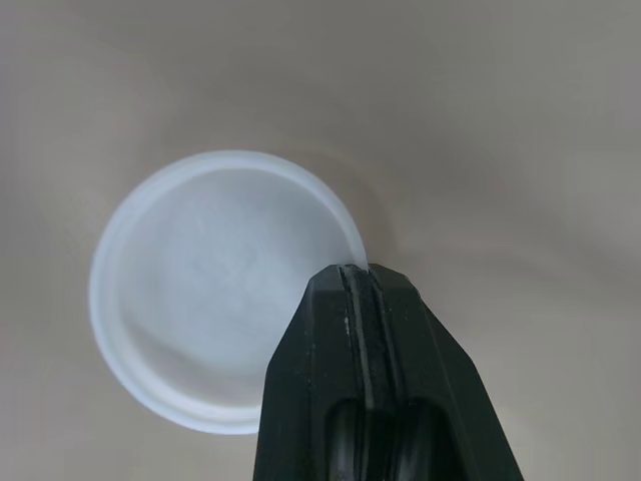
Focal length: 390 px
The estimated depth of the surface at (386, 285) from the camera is 76 millimetres.
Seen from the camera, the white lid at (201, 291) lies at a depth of 100 millimetres.
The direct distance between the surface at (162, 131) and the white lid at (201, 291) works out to 41 millimetres.
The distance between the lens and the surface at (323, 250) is 98 millimetres.
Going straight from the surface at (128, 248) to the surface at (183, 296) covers 18 millimetres.
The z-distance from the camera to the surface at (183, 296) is 100 millimetres.
